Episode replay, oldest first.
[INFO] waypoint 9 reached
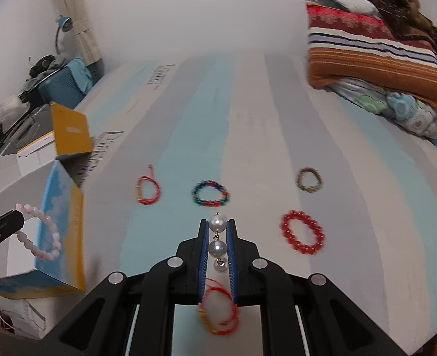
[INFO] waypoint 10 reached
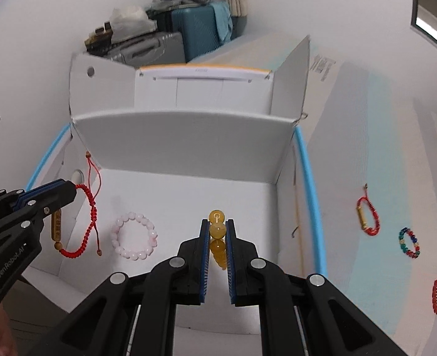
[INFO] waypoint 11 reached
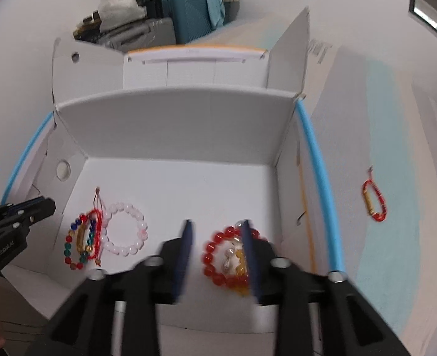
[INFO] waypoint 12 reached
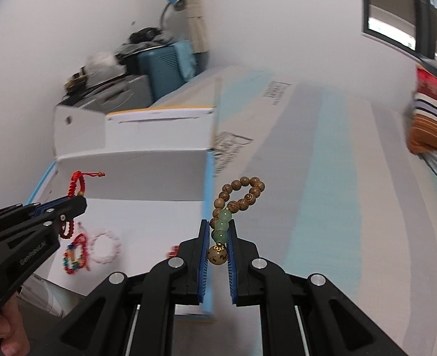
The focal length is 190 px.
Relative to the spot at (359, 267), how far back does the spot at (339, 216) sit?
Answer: The spot at (339, 216) sits 89 millimetres further back.
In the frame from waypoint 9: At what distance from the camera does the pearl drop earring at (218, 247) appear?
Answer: 110 millimetres, roughly.
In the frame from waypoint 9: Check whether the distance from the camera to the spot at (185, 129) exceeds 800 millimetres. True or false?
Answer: False
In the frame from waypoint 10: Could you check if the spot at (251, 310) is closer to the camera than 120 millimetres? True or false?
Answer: False
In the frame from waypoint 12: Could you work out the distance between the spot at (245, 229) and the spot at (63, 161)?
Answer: Around 393 millimetres.
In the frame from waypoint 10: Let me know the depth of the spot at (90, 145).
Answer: 274 millimetres, roughly.
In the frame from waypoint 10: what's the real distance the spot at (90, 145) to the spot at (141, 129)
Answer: The distance is about 121 millimetres.
